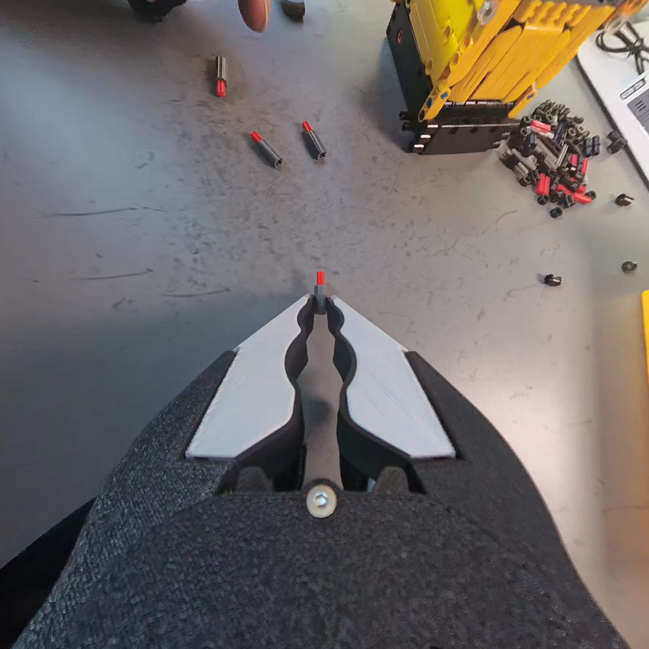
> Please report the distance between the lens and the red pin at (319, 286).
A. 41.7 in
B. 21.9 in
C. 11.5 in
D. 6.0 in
D
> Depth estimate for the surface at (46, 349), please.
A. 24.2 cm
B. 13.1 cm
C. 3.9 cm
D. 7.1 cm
B
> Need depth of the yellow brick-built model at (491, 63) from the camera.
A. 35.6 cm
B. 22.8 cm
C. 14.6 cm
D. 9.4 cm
C
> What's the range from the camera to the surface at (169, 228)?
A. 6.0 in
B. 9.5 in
A
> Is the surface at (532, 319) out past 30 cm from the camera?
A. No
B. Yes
A
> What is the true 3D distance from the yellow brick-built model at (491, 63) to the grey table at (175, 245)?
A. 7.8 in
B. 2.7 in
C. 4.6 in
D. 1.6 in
A
